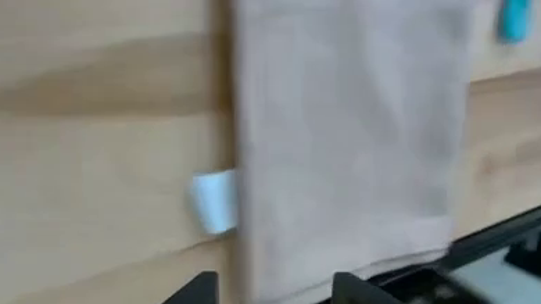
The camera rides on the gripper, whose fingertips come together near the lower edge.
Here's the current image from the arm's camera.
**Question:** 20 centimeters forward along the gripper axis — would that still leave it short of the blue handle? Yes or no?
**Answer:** no

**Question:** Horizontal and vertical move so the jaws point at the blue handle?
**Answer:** 12.6 centimeters right; 7.7 centimeters up

